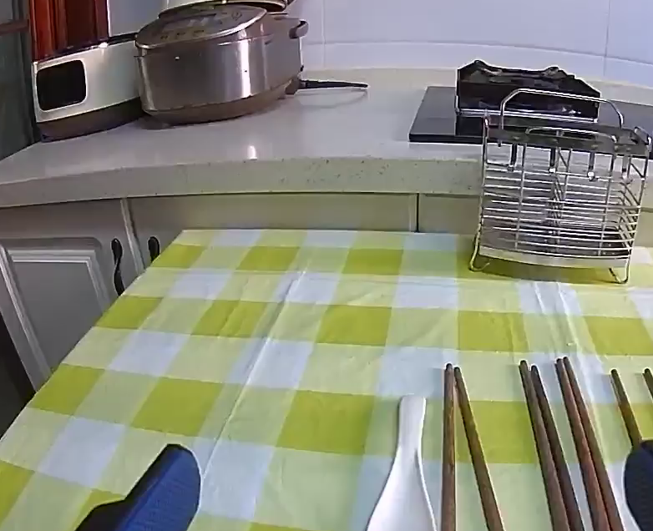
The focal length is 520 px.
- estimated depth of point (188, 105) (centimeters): 78
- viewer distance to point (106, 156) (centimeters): 69
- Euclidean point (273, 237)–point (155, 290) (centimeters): 16
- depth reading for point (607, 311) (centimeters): 42
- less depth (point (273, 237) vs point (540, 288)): point (540, 288)
